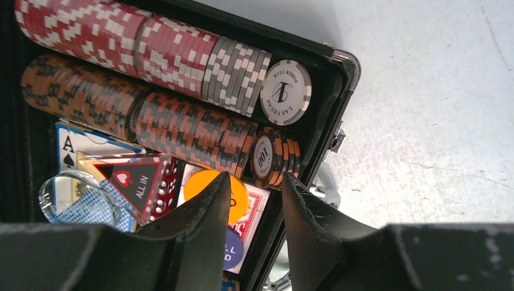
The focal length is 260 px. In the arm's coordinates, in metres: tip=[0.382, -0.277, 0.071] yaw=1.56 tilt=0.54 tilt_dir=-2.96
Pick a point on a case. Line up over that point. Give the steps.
Case: pixel (27, 130)
Going straight down, the gripper lands at: (259, 165)
Offset right in the picture ≈ -0.159 m
Offset up in the picture ≈ 0.019 m
Picture right, in the arm's axes = (cos(yaw), sin(yaw)) = (cos(1.56), sin(1.56)) = (0.011, 1.000)
Picture up, in the arm's axes = (-sin(yaw), cos(yaw)) = (-1.000, 0.011)
Move = offset right · picture right + offset up · picture up = -0.159 · (0.011, 1.000) + 0.019 · (-1.000, 0.011) = (-0.021, -0.159) m
New position = tip + move = (0.382, -0.277) + (-0.021, -0.159) = (0.361, -0.436) m
Distance to move = √((-0.021)² + (-0.159)²) = 0.160 m
Lined up already (within 0.02 m)? 0.160 ≥ 0.02, so no
